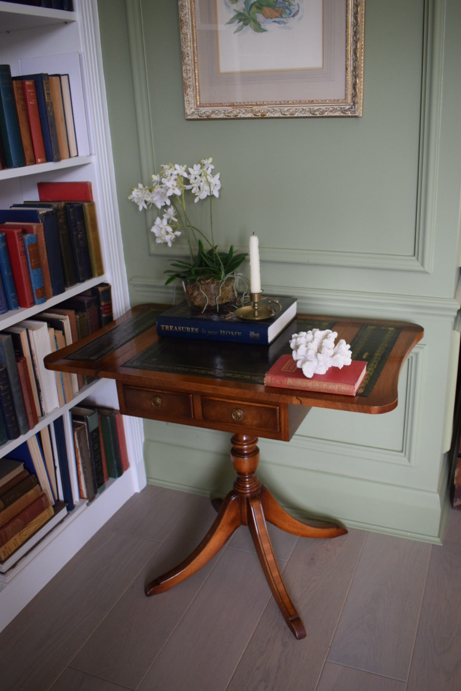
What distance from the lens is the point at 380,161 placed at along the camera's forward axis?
1.82m

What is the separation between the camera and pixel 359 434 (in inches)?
84.9

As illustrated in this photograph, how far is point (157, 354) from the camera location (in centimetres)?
176

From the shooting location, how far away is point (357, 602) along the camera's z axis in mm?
1917

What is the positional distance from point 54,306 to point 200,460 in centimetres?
81

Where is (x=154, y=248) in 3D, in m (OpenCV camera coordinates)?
(-0.27, -0.34, 2.21)

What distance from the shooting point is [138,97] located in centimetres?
204

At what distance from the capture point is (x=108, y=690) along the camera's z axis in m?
1.69

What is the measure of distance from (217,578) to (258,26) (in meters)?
1.71

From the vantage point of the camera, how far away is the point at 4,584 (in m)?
1.91

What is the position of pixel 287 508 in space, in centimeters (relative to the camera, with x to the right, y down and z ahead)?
(21, 61, 233)

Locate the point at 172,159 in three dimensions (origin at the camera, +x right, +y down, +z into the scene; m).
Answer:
(-0.19, -0.62, 2.09)

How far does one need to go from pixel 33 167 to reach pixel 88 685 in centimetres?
147

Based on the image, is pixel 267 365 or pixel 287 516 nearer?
pixel 267 365

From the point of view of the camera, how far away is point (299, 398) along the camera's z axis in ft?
4.80

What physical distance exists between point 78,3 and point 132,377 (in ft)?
4.02

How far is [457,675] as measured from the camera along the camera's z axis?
1653 mm

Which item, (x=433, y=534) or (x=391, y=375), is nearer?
(x=391, y=375)

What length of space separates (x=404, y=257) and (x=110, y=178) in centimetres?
103

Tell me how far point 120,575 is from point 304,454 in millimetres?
757
